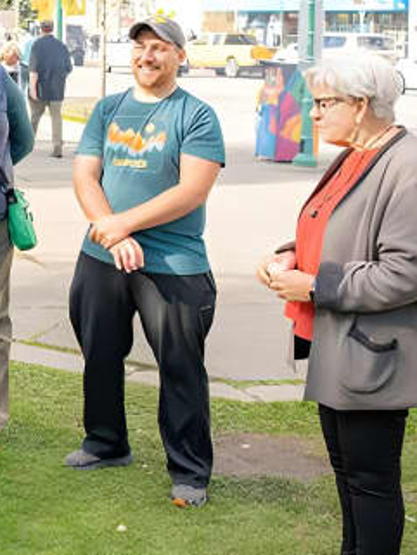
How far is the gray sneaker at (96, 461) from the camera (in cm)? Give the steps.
Opposite edges: (64, 459), (131, 458)
Actual size across the view ≈ 26.7 cm
Size in pixels = √((131 - 64)² + (459 - 458)²) = 67 px
Focal length ≈ 1380 px
Depth = focal length × actual size / size in pixels = 1380 × 26.7 / 67 = 549.9 cm
